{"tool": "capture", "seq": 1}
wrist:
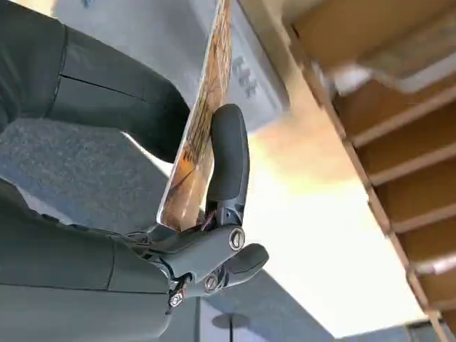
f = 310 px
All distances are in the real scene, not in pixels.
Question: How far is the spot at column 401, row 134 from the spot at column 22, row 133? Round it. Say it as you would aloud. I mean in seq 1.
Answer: One hundred thirty-four centimetres

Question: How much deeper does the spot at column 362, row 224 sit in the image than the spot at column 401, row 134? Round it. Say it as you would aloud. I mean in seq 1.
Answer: Seventeen centimetres

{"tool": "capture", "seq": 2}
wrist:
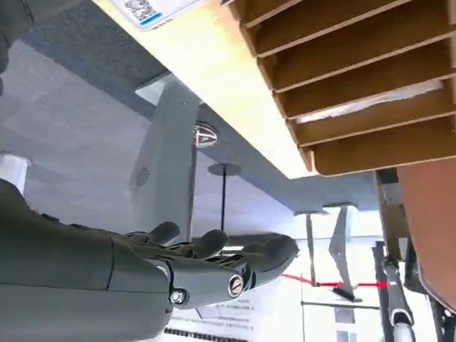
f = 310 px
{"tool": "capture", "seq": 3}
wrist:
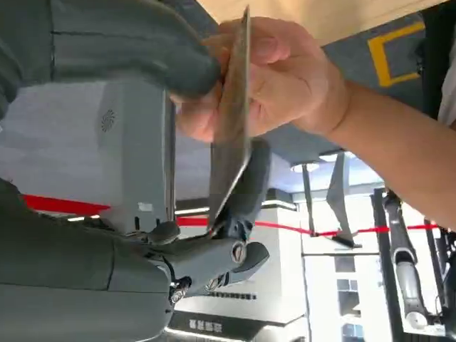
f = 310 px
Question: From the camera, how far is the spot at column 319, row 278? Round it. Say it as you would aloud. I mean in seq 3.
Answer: Five hundred twenty-nine centimetres

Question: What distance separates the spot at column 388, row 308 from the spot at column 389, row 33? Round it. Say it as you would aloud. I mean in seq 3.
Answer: Four hundred forty-six centimetres

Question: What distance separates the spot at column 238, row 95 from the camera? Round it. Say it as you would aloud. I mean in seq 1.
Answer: Eighteen centimetres

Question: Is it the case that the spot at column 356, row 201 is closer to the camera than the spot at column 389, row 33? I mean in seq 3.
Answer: No

